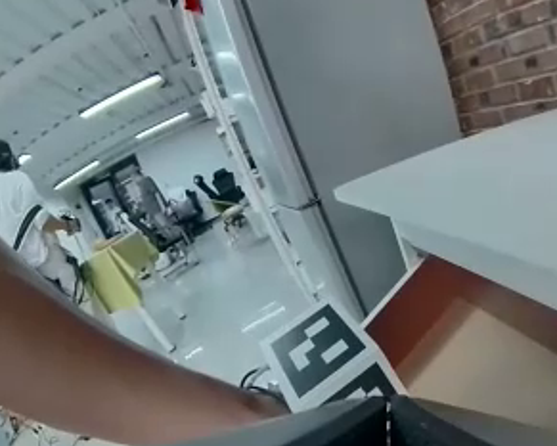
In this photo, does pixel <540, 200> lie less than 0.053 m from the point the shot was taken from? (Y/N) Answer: N
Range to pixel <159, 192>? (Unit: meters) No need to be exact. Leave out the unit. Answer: 5.1
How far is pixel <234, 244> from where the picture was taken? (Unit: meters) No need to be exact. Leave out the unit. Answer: 4.3
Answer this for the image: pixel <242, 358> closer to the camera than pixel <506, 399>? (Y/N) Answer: N
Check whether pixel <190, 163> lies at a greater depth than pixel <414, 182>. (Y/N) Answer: Y
